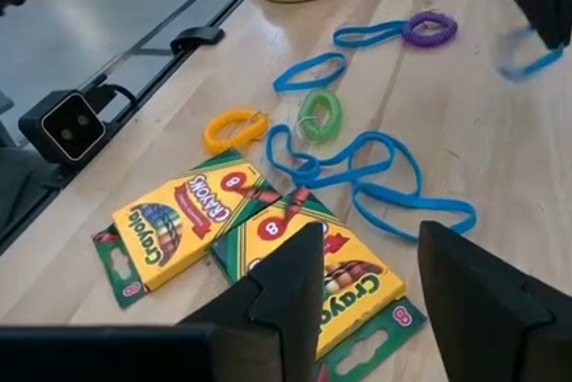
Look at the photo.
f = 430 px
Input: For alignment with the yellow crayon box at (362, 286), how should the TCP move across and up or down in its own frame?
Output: The in-plane displacement from the gripper axis to the yellow crayon box at (362, 286) amounts to 0.01 metres right and 0.08 metres down.
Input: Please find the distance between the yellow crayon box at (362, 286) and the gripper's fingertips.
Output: From the fingertips, the distance to the yellow crayon box at (362, 286) comes to 0.12 metres.
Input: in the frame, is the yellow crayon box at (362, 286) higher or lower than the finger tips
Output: In the frame, the yellow crayon box at (362, 286) appears lower than the finger tips.
